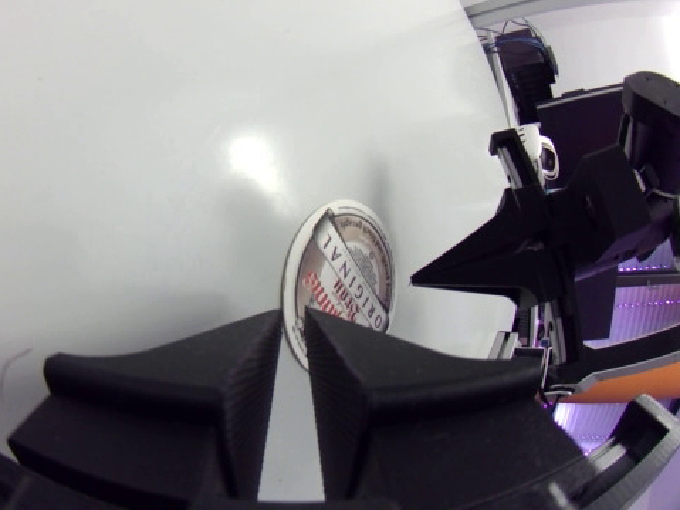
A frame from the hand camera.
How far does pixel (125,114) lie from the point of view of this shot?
roughly 8.7 cm

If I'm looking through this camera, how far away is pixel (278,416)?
roughly 14.3 cm

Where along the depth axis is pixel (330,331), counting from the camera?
roughly 10.4 cm

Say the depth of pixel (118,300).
roughly 8.8 cm

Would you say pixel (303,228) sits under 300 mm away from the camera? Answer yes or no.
yes

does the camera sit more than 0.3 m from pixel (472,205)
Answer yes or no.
yes

